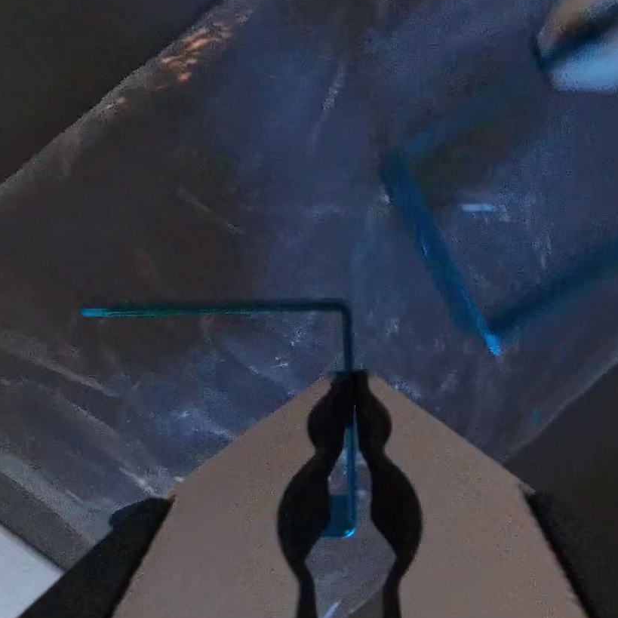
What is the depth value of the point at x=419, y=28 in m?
Approximately 0.212 m.

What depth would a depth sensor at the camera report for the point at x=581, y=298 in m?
Approximately 0.224 m.

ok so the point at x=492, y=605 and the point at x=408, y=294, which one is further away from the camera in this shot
The point at x=408, y=294.

